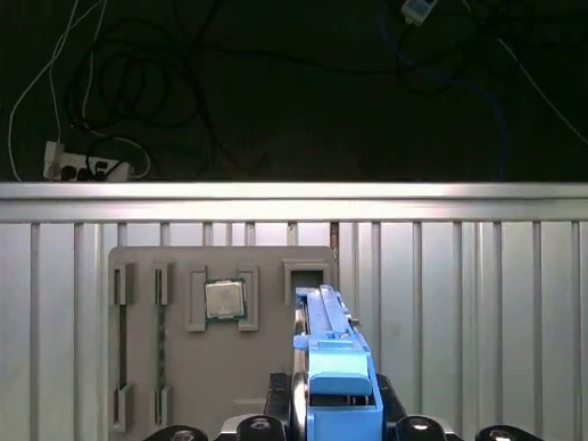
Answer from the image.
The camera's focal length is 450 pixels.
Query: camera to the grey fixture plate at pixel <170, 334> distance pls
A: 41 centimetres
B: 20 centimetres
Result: A: 41 centimetres
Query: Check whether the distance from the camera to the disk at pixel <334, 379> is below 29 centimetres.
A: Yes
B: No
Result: A: Yes
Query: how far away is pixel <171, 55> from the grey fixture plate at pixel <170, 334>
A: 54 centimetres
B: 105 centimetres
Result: B: 105 centimetres
